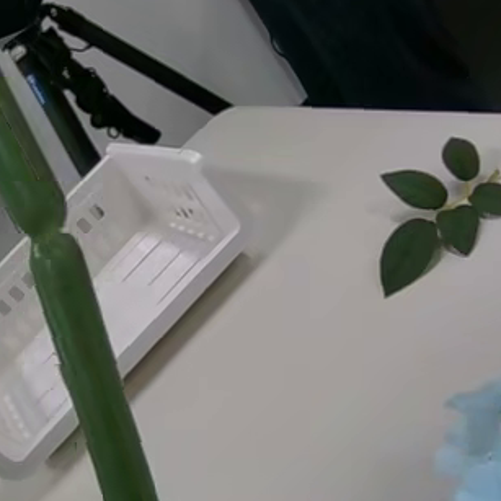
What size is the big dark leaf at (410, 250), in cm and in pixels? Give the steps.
True span ≈ 5.9 cm
Endpoints: (382, 279), (434, 227)
Span in the image = sqrt((434 - 382)^2 + (279 - 227)^2) = 74 px
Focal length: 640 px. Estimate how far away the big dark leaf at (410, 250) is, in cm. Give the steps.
Distance = focal length * true span / span in the image = 640 * 5.9 / 74 = 51.0 cm
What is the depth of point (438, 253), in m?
0.513
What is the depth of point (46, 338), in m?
0.831
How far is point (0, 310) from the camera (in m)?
0.827
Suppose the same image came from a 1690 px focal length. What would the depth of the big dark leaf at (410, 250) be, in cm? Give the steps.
Distance = focal length * true span / span in the image = 1690 * 5.9 / 74 = 134.7 cm
